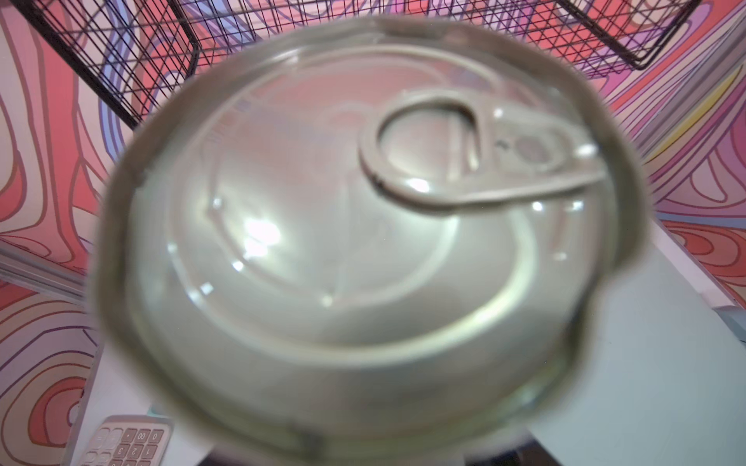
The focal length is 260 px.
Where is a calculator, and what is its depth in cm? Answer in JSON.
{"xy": [130, 439], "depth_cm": 39.5}
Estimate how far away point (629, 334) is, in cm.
43.7
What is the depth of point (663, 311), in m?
0.45
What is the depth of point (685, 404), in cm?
38.5
